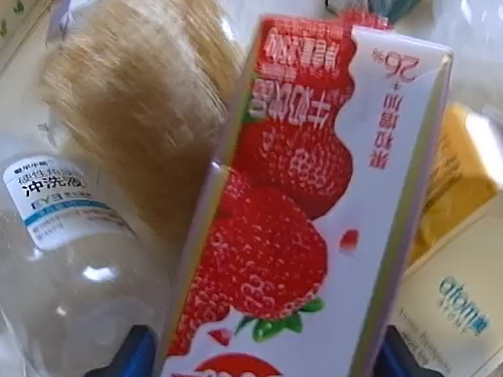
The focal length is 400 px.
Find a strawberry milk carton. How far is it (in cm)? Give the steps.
Location: (282, 274)
Edges: (189, 241), (391, 302)
Span in the image = sqrt((391 - 189)^2 + (302 - 241)^2) = 211 px
True span: about 4.8 cm
Distance = focal length * true span / span in the image = 400 * 4.8 / 211 = 9.1 cm
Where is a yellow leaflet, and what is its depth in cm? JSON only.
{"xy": [485, 274], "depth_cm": 11.6}
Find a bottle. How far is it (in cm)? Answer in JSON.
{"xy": [53, 235], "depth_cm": 10.1}
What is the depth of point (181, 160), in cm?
9.7
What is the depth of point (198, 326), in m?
0.091
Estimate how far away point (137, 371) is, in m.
0.091
